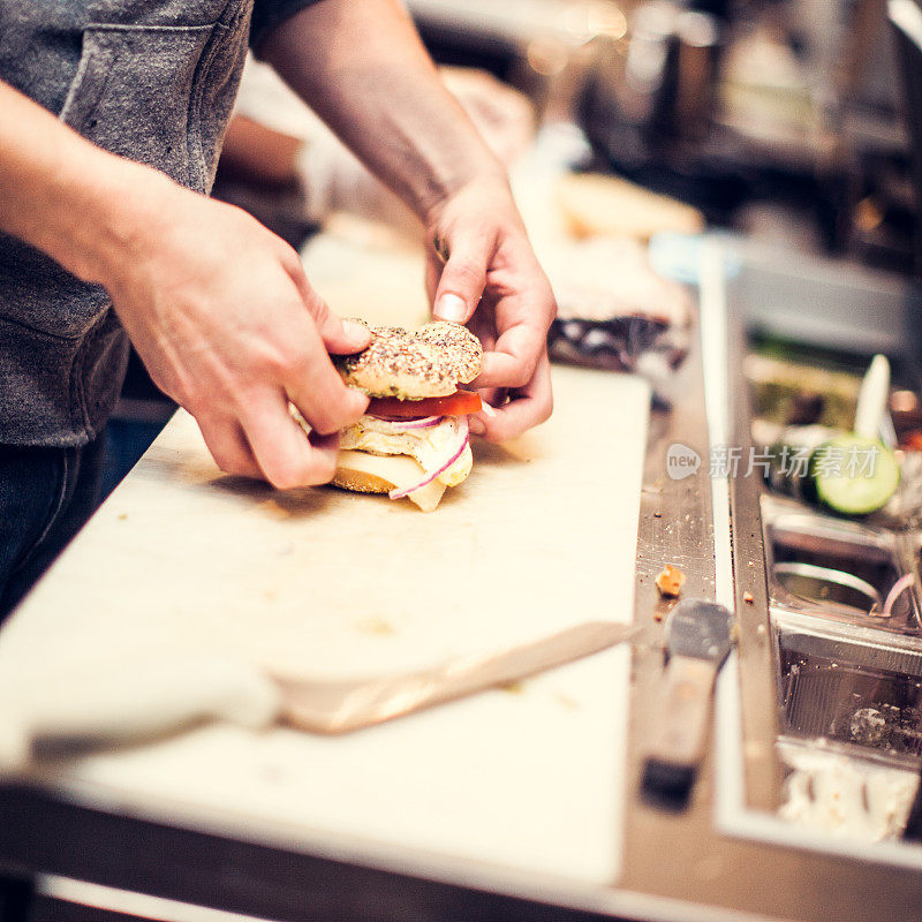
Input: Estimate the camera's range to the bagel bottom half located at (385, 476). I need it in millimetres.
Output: Approximately 808 mm
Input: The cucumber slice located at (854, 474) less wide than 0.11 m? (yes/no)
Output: Yes
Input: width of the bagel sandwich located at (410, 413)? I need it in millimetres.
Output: Approximately 110 mm
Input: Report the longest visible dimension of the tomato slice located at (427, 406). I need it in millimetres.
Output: Approximately 72 mm
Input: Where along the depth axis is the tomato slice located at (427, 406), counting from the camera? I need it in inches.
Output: Approximately 31.8 in
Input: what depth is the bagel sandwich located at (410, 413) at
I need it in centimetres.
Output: Approximately 81.0 cm
